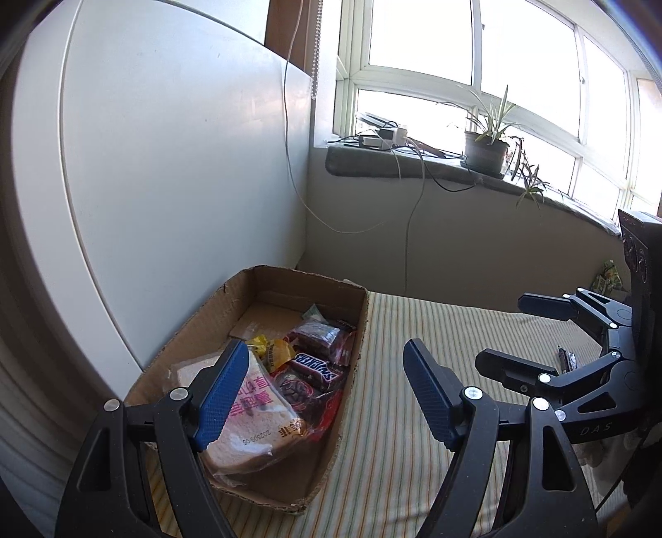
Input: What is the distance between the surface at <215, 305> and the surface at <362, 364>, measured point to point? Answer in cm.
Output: That's roughly 18.3 centimeters.
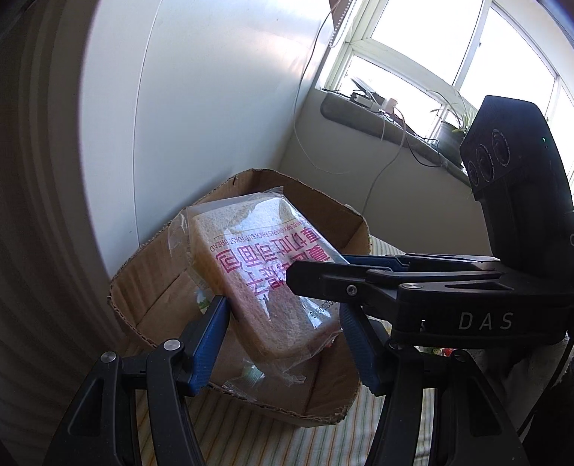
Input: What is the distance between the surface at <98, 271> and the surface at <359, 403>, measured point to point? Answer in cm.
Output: That's roughly 22.6 centimeters.
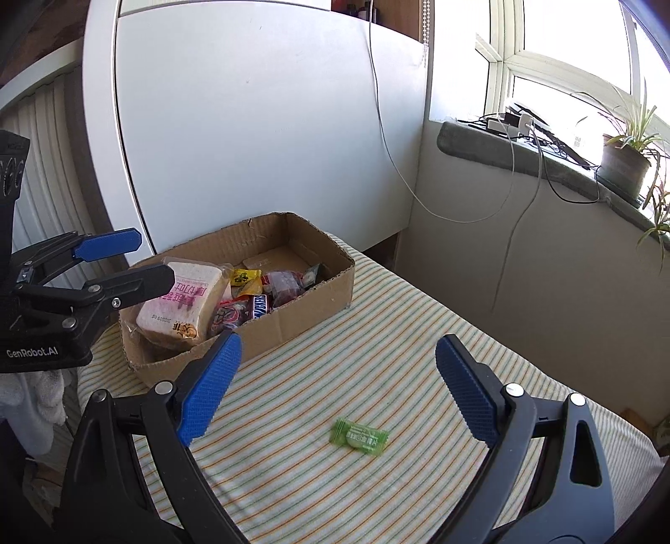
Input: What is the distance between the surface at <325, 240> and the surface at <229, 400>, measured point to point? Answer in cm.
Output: That's roughly 21.1 centimeters.
